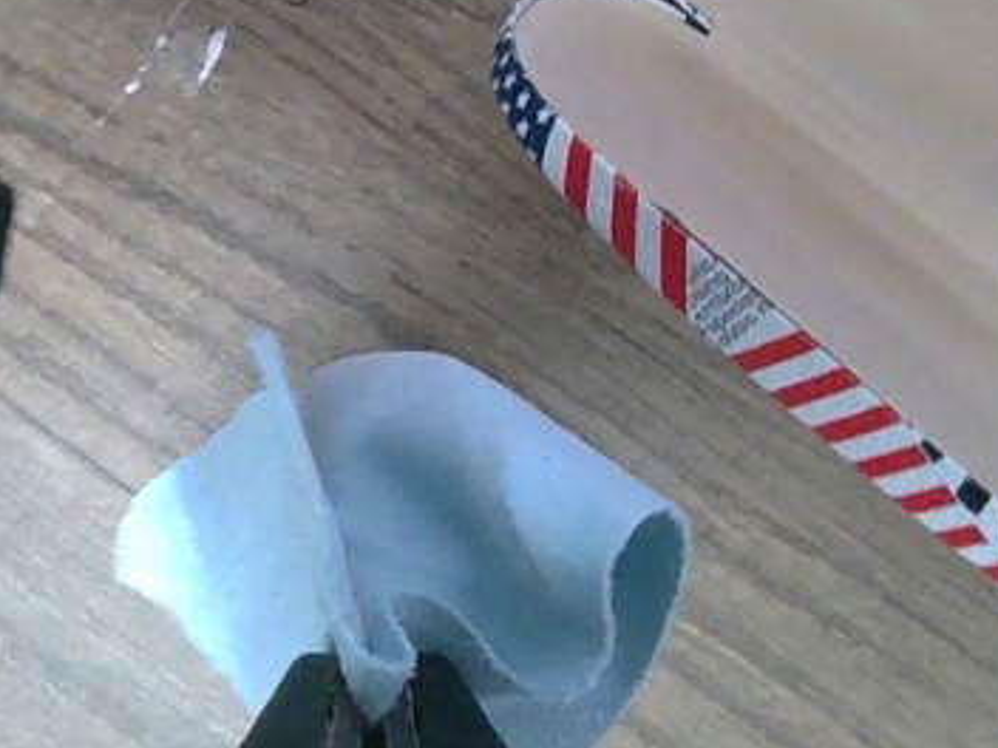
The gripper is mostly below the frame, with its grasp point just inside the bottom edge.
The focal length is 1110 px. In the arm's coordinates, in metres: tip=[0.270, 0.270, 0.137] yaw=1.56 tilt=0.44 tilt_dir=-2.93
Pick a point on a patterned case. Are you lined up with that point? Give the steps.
Patterned case: at (769, 347)
Spot straight below the gripper: (370, 719)
Offset right in the picture ≈ 0.052 m
Offset up in the picture ≈ 0.030 m
Picture right, in the arm's axes = (cos(yaw), sin(yaw)) = (cos(1.56), sin(1.56)) = (0.011, 1.000)
Picture up, in the arm's axes = (-sin(yaw), cos(yaw)) = (-1.000, 0.011)
Move = offset right × picture right + offset up × picture up = 0.052 × (0.011, 1.000) + 0.030 × (-1.000, 0.011) = (-0.029, 0.052) m
Goal = tip + move = (0.270, 0.270) + (-0.029, 0.052) = (0.241, 0.322) m
Distance to move = √((-0.029)² + 0.052²) = 0.060 m
Lined up (within 0.02 m)? 0.060 ≥ 0.02, so no
